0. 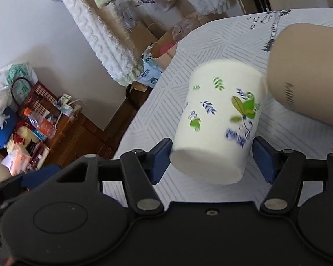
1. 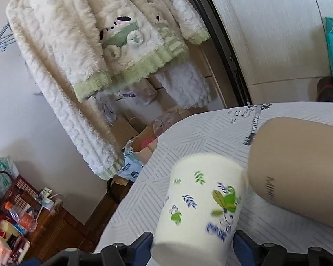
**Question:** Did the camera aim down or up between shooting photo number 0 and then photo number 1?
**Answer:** up

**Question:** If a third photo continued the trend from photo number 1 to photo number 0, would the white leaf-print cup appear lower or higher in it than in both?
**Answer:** higher

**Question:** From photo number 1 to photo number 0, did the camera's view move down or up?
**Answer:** down

